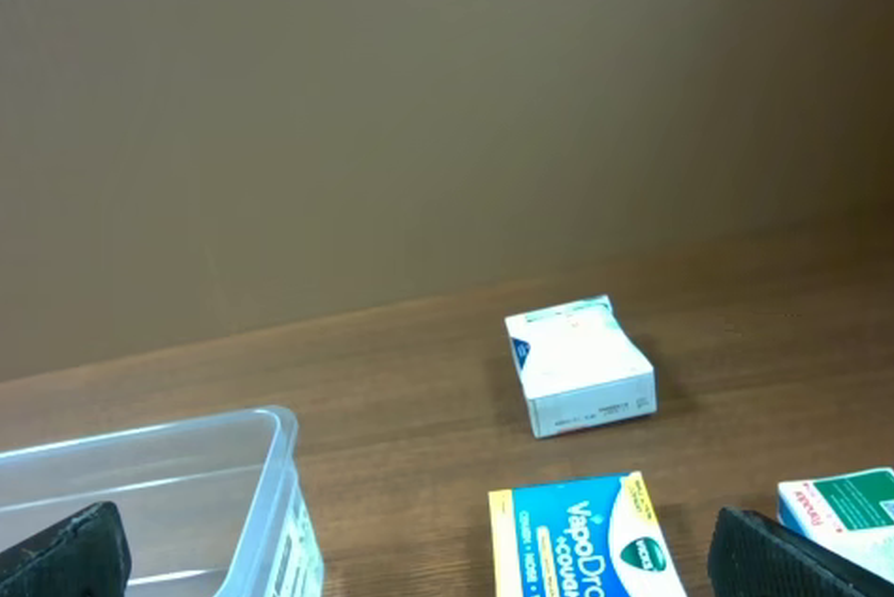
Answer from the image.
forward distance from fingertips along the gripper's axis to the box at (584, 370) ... 10.6 in
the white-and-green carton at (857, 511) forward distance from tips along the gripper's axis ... 5.5 in
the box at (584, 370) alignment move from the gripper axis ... 3.7 in right, 4.9 in down
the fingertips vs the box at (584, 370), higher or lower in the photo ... lower
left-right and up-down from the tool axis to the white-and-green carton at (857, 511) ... 7.4 in right, 4.8 in down
